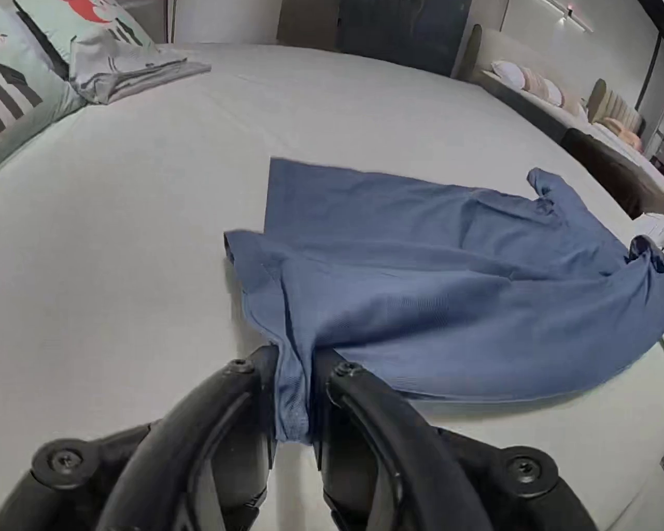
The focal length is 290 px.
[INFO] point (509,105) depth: 193.7 centimetres
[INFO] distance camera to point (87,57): 39.1 centimetres
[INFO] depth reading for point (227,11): 169.2 centimetres
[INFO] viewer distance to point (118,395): 14.8 centimetres
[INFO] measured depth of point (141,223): 24.2 centimetres
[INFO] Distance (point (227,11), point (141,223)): 258.5 centimetres
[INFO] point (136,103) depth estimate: 41.3 centimetres
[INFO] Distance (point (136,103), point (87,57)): 24.9 centimetres
